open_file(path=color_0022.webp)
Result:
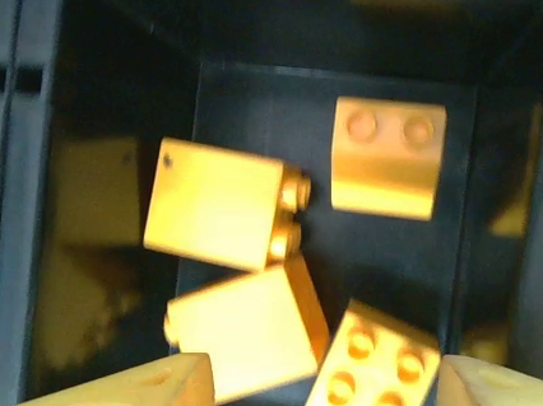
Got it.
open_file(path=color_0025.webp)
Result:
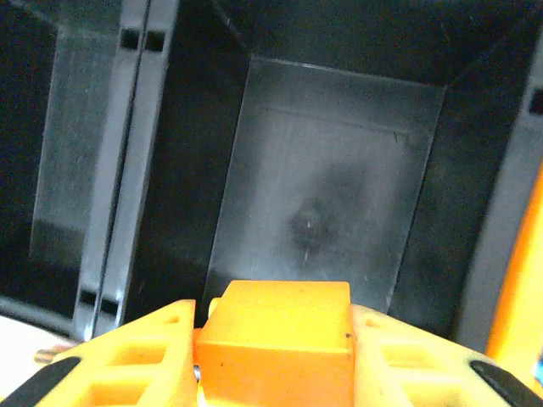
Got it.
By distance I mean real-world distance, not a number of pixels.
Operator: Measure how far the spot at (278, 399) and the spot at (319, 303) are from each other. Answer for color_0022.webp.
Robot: 3.9 cm
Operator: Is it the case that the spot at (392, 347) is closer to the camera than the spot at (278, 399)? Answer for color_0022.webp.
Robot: Yes
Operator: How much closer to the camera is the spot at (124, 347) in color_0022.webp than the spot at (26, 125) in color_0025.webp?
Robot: 3.3 cm
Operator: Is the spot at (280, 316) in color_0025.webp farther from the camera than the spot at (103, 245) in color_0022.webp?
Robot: No
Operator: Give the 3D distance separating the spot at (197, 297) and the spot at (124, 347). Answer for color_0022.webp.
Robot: 2.8 cm
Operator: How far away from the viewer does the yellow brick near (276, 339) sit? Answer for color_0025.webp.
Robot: 7.2 cm
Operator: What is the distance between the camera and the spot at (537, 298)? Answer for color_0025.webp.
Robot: 8.6 cm
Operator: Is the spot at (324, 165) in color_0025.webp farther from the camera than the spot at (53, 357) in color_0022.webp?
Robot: Yes
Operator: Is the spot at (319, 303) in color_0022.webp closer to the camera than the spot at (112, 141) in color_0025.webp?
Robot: No
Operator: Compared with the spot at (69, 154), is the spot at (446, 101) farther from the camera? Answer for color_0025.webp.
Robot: No
